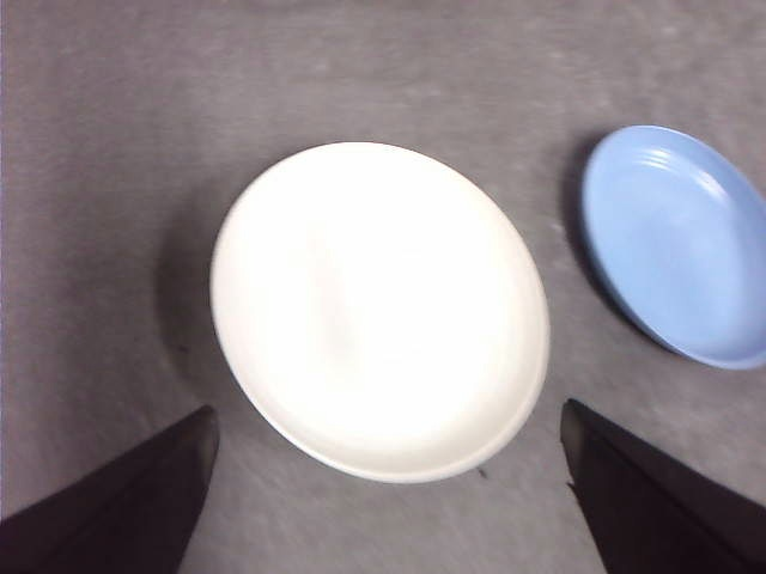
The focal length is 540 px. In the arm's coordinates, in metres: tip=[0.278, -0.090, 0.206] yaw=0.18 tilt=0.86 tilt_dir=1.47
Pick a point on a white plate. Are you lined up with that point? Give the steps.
White plate: pixel (378, 299)
Spot straight below the gripper: (284, 496)
Gap right in the picture ≈ 0.047 m
Gap up in the picture ≈ 0.115 m
Picture right, in the arm's axes = (cos(yaw), sin(yaw)) = (cos(0.18), sin(0.18)) = (0.984, 0.179)
Picture up, in the arm's axes = (-sin(yaw), cos(yaw)) = (-0.179, 0.984)
Move = gap right * picture right + gap up * picture up = 0.047 * (0.984, 0.179) + 0.115 * (-0.179, 0.984) = (0.026, 0.122) m
Goal = tip + move = (0.278, -0.090) + (0.026, 0.122) = (0.304, 0.032) m
Distance to move = sqrt(0.026^2 + 0.122^2) = 0.125 m
Lined up (within 0.02 m)? 0.125 >= 0.02, so no
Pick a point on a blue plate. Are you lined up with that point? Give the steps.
Blue plate: pixel (674, 220)
Spot straight below the gripper: (284, 496)
Gap right in the picture ≈ 0.299 m
Gap up in the picture ≈ 0.221 m
Picture right, in the arm's axes = (cos(yaw), sin(yaw)) = (cos(0.18), sin(0.18)) = (0.984, 0.179)
Picture up, in the arm's axes = (-sin(yaw), cos(yaw)) = (-0.179, 0.984)
Move = gap right * picture right + gap up * picture up = 0.299 * (0.984, 0.179) + 0.221 * (-0.179, 0.984) = (0.255, 0.271) m
Goal = tip + move = (0.278, -0.090) + (0.255, 0.271) = (0.533, 0.181) m
Distance to move = sqrt(0.255^2 + 0.271^2) = 0.372 m
Lined up (within 0.02 m)? 0.372 >= 0.02, so no
